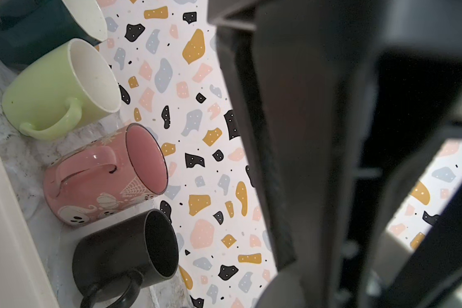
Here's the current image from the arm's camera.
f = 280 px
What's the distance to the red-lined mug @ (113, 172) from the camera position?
~11.7 inches
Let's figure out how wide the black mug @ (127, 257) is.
~3.4 inches
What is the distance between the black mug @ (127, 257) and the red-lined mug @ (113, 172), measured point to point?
~3.5 inches
